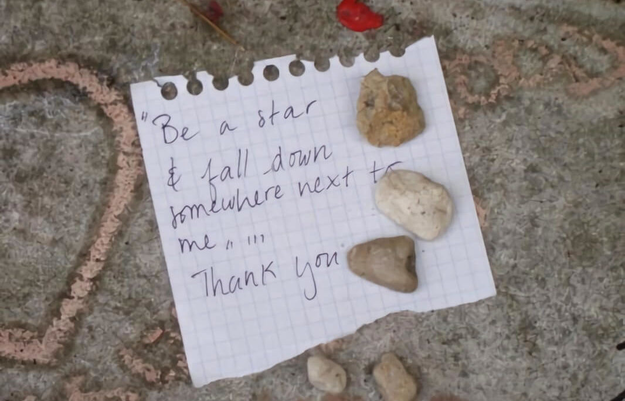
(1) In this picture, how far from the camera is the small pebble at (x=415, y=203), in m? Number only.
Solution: 0.330
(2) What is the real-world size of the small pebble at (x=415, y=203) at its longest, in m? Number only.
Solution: 0.027
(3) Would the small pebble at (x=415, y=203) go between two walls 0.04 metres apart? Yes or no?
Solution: yes
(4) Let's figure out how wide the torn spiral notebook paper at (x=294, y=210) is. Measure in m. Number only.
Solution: 0.104
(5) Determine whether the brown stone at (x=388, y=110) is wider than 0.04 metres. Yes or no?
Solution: no
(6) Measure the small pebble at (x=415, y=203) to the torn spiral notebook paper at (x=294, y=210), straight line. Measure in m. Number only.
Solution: 0.041
